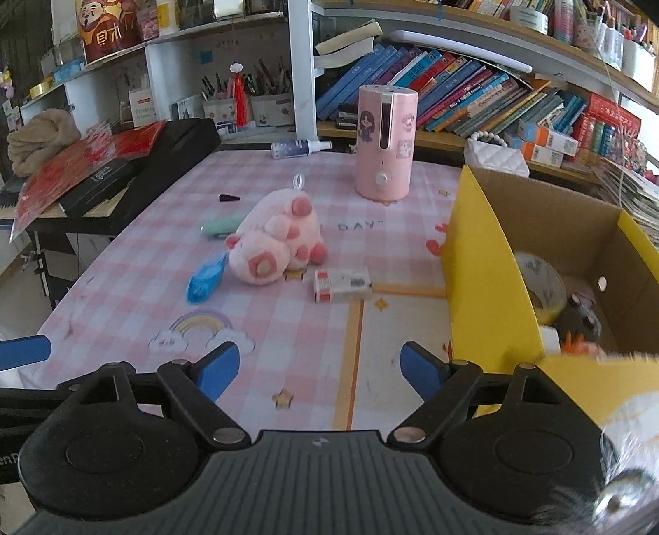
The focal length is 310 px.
Question: Edge to edge, how wide is the plush toy? Report lengths in millimeters.
Answer: 95

Question: Which is closer to where the photo was taken from, the pink cylinder or the plush toy?
Answer: plush toy

Question: Is the box at (335, 284) small enough across to fit a 20 mm opening? True or false?
Answer: False.

Question: What's the physical length of the box at (335, 284)? Report lengths in millimeters.
Answer: 54

Question: The box at (335, 284) — depth? Report lengths in millimeters.
Answer: 297

Question: Checking: how far is the box at (335, 284) from the tape roll at (543, 281)? Report lengths in millimeters.
Answer: 235

